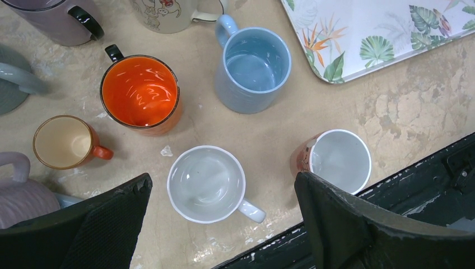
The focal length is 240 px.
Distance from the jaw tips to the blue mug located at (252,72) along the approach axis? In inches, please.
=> 10.0 inches from the fingertips.
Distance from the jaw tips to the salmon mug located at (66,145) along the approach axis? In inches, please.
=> 4.6 inches from the fingertips.
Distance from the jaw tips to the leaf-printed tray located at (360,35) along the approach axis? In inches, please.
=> 13.5 inches from the fingertips.
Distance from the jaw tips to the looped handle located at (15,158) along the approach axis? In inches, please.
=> 3.2 inches from the fingertips.
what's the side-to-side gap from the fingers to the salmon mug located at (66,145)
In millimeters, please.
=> Something like 215 millimeters to the left.
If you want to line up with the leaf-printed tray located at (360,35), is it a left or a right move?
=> Right, that's it.
